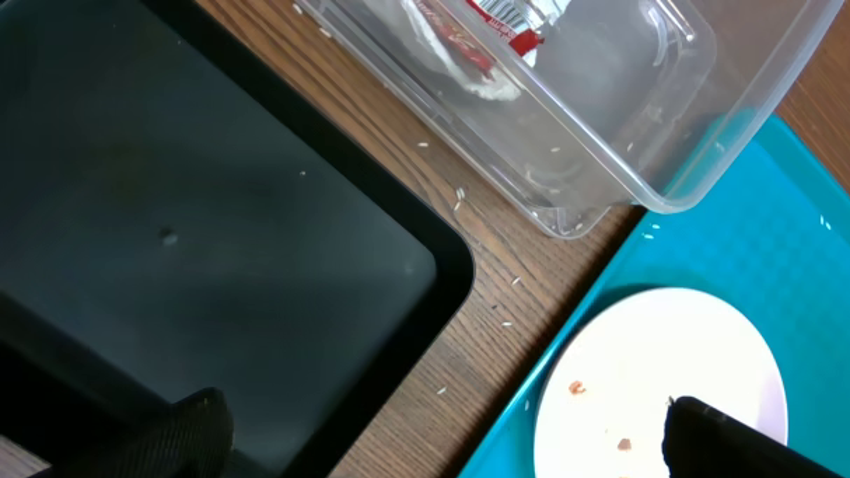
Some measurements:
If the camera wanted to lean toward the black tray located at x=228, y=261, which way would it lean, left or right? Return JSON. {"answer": "left"}
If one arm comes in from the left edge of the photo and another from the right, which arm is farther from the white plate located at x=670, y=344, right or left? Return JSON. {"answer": "left"}
